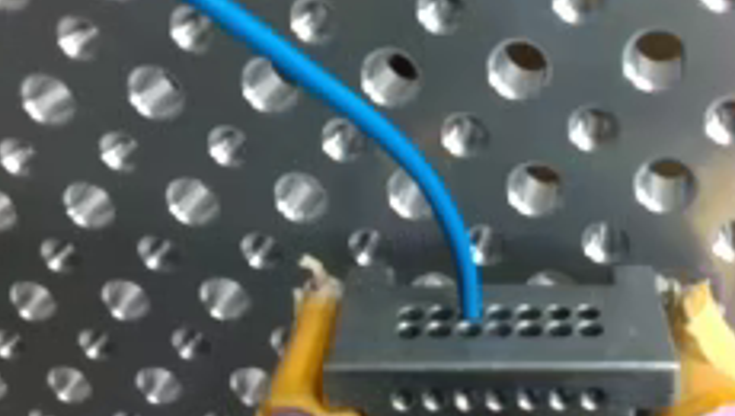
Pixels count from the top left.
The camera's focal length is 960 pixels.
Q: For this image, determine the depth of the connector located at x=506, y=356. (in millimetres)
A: It's 120 millimetres away.
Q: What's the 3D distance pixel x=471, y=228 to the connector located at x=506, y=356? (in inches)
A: I get 1.5 inches.
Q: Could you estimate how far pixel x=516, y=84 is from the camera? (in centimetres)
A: Roughly 14.3 centimetres.
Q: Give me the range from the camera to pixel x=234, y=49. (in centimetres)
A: Looks like 15.3 centimetres.
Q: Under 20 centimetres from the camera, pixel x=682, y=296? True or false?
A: true
